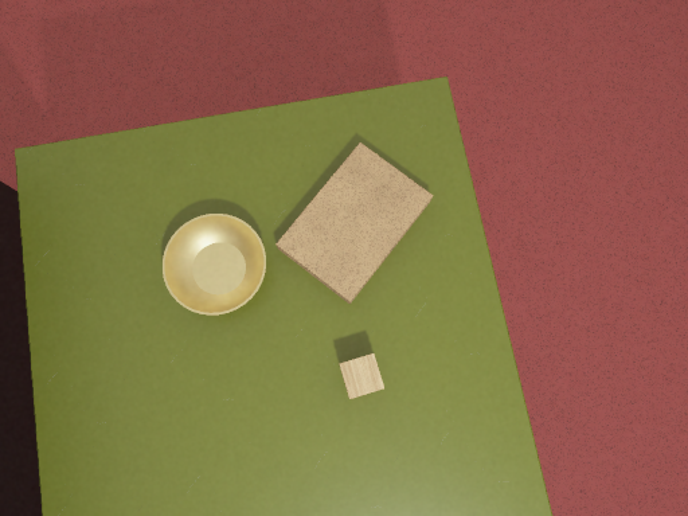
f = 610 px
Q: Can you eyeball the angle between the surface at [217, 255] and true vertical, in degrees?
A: 90 deg.
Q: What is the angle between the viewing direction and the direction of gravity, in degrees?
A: 12 deg.
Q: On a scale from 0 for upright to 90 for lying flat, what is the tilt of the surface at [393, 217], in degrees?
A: 90 deg.
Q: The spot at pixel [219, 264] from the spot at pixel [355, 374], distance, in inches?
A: 9.4 inches.
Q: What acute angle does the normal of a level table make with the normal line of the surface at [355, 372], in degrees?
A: 0 deg.
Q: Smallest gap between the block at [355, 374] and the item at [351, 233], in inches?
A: 2.9 inches.
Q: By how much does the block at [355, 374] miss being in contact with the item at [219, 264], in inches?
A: 5.5 inches.
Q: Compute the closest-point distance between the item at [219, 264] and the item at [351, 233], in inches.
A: 0.7 inches.
